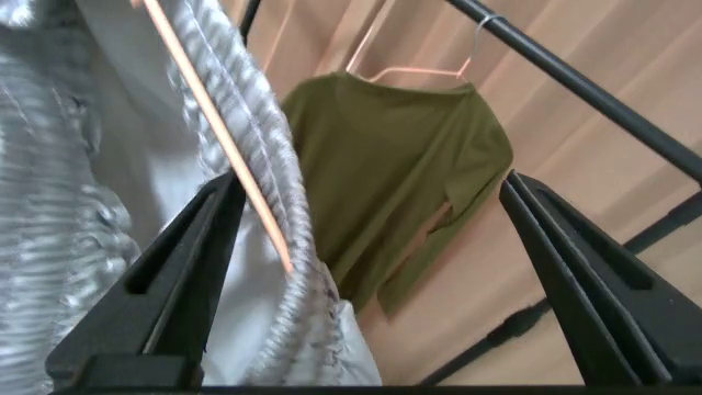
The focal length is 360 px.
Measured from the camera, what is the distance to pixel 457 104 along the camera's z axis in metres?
0.585

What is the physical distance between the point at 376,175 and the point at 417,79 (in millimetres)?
247

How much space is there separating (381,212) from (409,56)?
341mm

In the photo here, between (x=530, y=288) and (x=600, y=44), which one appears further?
(x=530, y=288)

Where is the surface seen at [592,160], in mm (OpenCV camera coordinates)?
(448, -65, 648)

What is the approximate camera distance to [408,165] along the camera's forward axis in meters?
0.640

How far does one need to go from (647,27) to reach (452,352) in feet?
2.874

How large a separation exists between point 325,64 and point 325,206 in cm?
37.2

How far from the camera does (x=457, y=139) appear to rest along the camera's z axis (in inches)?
23.43

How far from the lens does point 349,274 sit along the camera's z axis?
75.0 centimetres

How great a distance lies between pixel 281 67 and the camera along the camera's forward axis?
2.840 feet

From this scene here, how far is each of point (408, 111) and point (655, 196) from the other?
1.519ft

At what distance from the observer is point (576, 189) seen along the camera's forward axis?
68.1 centimetres

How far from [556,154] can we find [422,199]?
0.277 m

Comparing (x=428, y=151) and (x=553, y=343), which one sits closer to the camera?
(x=428, y=151)

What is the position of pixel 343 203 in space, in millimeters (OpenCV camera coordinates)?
(-8, 13, 669)

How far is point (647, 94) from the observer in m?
0.566

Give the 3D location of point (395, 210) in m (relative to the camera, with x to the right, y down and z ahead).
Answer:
(0.087, 0.025, 0.661)

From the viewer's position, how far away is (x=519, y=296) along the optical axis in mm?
843

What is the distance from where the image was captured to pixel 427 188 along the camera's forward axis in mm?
634
